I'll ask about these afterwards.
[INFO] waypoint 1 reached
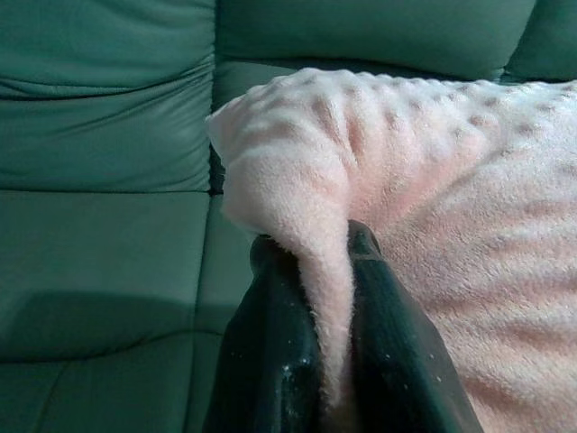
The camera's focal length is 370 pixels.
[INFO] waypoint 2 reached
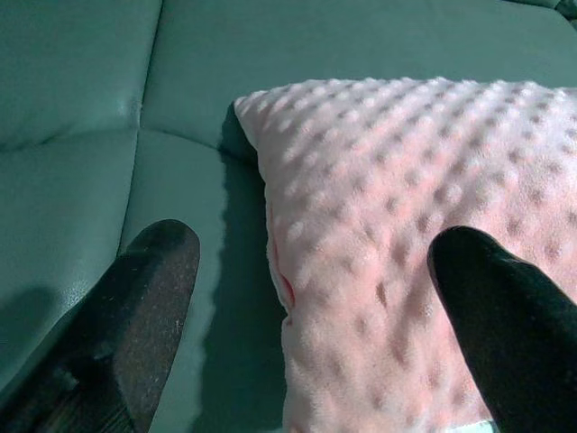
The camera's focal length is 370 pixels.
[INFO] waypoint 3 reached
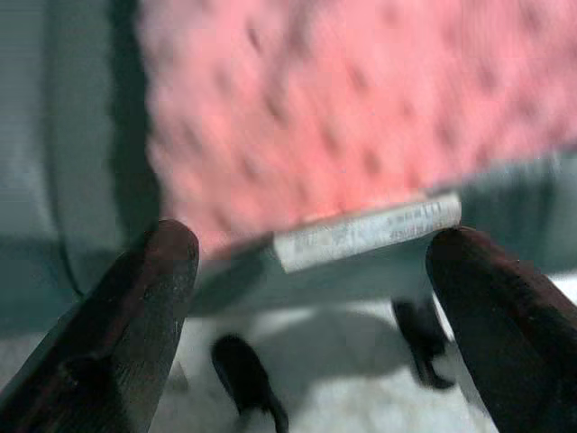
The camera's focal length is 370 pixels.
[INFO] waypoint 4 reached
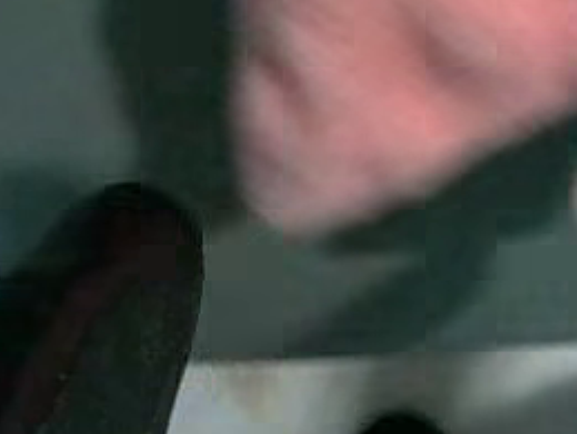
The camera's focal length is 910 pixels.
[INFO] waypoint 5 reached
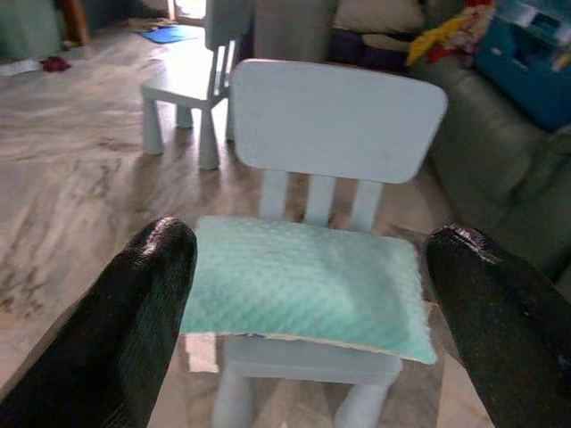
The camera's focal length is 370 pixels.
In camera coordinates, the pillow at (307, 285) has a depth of 58.8 cm.
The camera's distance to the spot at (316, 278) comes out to 59.7 cm.
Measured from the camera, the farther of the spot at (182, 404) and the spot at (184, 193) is the spot at (184, 193).
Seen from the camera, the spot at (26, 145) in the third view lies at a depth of 19.5 cm.
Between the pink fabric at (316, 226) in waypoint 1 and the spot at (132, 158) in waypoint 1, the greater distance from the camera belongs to the spot at (132, 158) in waypoint 1.
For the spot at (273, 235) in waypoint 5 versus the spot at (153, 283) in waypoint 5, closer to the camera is the spot at (153, 283) in waypoint 5.
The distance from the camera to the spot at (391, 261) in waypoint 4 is 17.0 cm.
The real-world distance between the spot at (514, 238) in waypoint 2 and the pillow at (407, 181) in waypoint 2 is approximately 5.6 cm.
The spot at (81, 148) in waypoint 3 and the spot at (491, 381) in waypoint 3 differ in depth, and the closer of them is the spot at (491, 381) in waypoint 3.
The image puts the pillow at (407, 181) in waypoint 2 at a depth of 18.9 cm.
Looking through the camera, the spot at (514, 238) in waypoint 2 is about 17.0 cm away.
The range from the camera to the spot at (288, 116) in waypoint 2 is 23.5 cm.
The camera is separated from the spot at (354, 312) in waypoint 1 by 6.1 cm.
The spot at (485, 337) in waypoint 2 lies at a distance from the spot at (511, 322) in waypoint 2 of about 1.1 cm.
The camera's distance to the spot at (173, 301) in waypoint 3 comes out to 8.2 cm.
